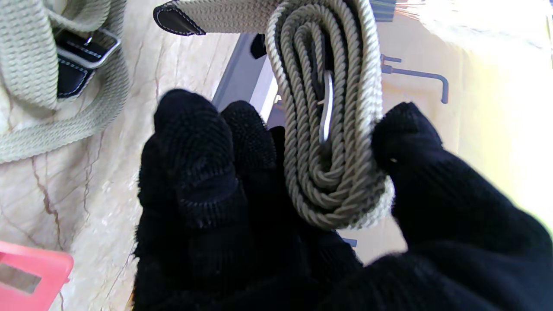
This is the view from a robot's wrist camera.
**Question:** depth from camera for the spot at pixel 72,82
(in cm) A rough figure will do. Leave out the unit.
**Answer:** 19

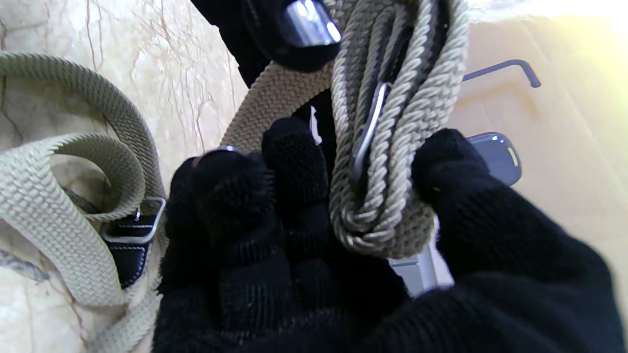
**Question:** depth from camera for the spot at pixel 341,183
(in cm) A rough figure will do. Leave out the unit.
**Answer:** 9

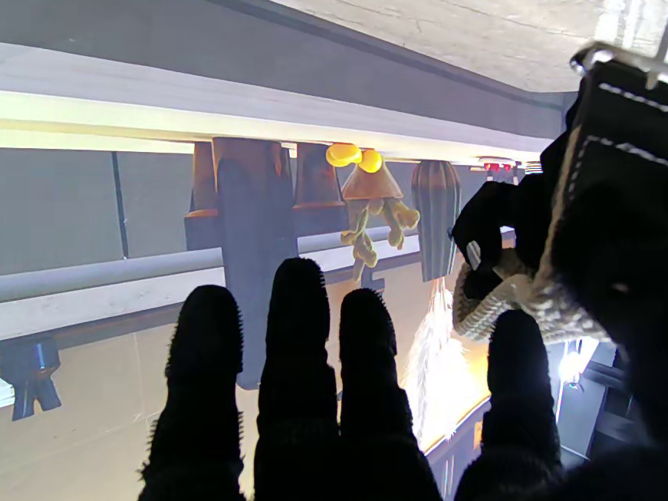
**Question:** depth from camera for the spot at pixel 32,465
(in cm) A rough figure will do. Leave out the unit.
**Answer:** 33

